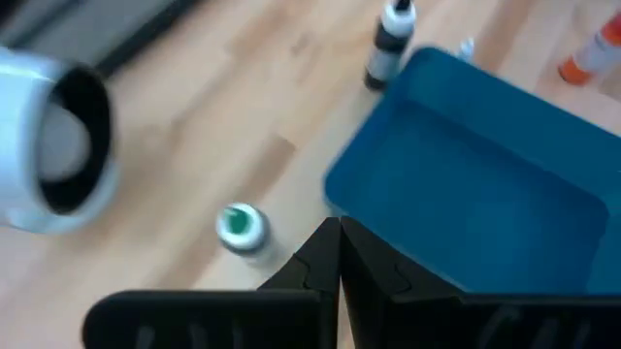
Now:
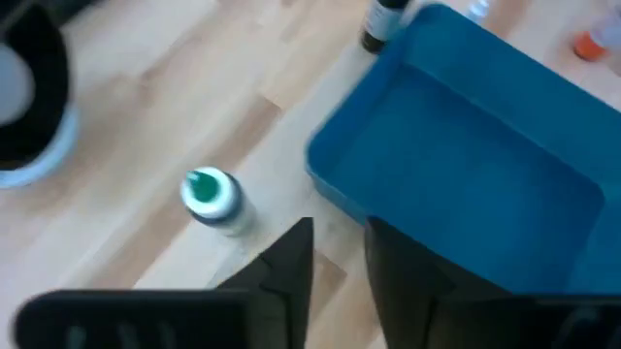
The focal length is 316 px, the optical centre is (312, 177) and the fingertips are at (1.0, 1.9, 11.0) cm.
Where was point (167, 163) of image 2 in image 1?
[196, 203]
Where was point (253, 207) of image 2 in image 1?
[277, 239]
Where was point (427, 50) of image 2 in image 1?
[425, 87]
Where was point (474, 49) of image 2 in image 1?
[467, 85]
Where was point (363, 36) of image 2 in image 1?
[366, 77]
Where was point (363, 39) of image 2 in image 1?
[366, 80]
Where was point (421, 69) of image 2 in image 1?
[421, 103]
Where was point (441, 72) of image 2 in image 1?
[439, 105]
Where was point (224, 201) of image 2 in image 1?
[254, 233]
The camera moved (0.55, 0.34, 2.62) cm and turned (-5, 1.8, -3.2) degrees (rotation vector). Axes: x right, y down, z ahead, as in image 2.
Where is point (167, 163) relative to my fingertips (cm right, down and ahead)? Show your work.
Match in image 1: (196, 203)
Lens distortion: small, but the point shifts too little to triangulate reliably
Estimated depth: about 27.5 cm
Right of the camera: about -12.8 cm
Down from the camera: about -1.2 cm
From the fingertips = (right, down, depth) - fingertips = (-12.8, -1.2, 27.5) - (1.0, 1.9, 11.0) = (-13.8, -3.1, 16.5) cm
Between the fingers? no
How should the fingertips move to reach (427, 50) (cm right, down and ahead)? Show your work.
Match in image 1: (425, 87)
Lens distortion: small
Corrected for the turn = (425, 87) rotated by (5, -1.8, 3.2) degrees = (423, 64)
Disparity in y = 64 - 50 = 14 px
Pixels from centre = 64 - 177 = -113 px
Depth = (focal length * move down - pixels from centre * move ahead) / disparity = (316 * 0.34 - (-113) * 2.62) / 14 = (107.44 - (-296.06)) / 14 = 403.5 / 14 = 28.8 cm
Right of the camera: about 10.6 cm
Down from the camera: about -11.7 cm
From the fingertips = (right, down, depth) - fingertips = (10.6, -11.7, 28.8) - (1.0, 1.9, 11.0) = (9.6, -13.6, 17.8) cm
Between the fingers? no
